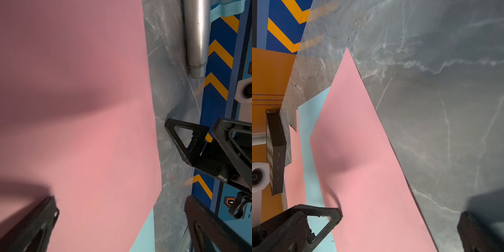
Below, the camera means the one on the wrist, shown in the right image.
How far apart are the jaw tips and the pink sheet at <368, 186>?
84 millimeters
